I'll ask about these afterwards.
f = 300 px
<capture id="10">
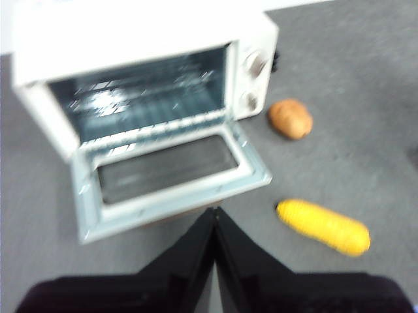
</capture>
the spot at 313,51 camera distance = 730 mm
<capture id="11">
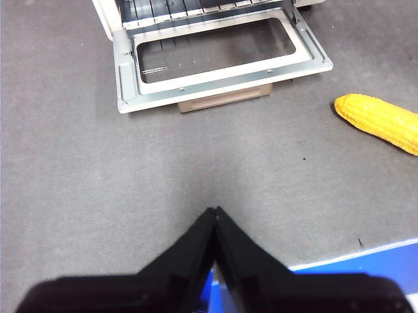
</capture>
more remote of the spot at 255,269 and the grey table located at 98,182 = the grey table located at 98,182
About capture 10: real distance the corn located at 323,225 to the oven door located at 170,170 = 263 mm
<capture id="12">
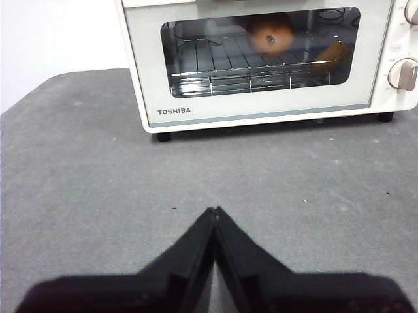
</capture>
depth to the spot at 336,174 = 327 mm
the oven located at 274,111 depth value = 385 mm
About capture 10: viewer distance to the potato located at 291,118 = 528 mm
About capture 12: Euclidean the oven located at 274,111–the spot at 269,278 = 347 mm
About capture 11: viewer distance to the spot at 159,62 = 481 mm
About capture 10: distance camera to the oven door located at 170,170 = 523 mm
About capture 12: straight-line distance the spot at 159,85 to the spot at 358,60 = 239 mm
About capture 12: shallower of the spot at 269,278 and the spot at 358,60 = the spot at 269,278
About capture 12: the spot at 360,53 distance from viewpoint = 350 mm
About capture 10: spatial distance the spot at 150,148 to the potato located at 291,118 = 252 mm
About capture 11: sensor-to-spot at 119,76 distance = 404 mm
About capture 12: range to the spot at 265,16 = 323 mm
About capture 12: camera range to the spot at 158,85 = 355 mm
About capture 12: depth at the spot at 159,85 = 355 mm
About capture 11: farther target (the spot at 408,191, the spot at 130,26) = the spot at 130,26
